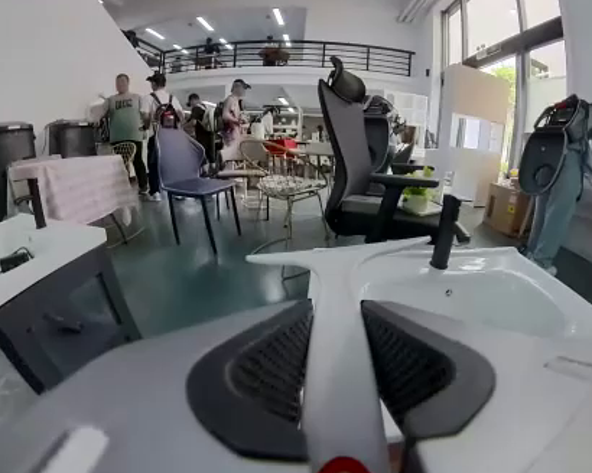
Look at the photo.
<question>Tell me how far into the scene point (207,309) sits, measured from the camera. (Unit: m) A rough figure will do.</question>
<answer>From the viewpoint of this photo, point (207,309) is 1.03 m away.</answer>
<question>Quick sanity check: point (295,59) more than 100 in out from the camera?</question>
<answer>Yes.</answer>
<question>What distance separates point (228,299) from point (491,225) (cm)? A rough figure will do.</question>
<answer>A string stretched from point (228,299) to point (491,225) would measure 259 cm.</answer>
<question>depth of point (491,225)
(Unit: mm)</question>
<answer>From where the picture was taken, point (491,225) is about 1820 mm away.</answer>
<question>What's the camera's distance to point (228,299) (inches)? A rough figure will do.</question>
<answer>The estimated depth of point (228,299) from the camera is 44 in.</answer>
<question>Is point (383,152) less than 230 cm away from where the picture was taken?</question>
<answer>Yes.</answer>
